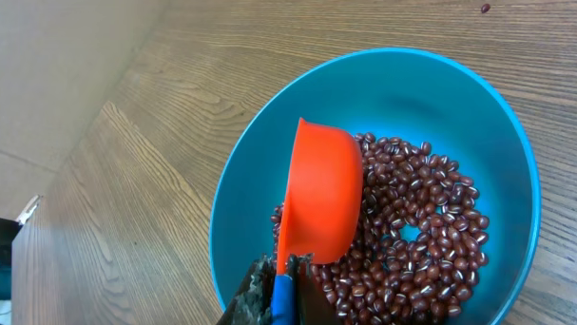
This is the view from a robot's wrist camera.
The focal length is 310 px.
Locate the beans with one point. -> (432, 249)
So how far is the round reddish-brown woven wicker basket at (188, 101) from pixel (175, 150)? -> not in this picture
